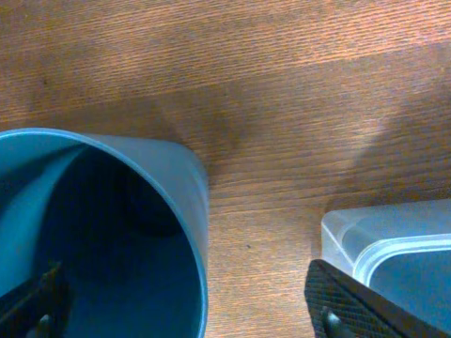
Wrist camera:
Looking at the gripper, is the blue cup off to its left or its right? -> Left, judging by the image.
How far in front of the tool tip does the blue cup sit along the gripper's pointing direction, ignoring sideways offset? -> About 5.6 cm, forward only.
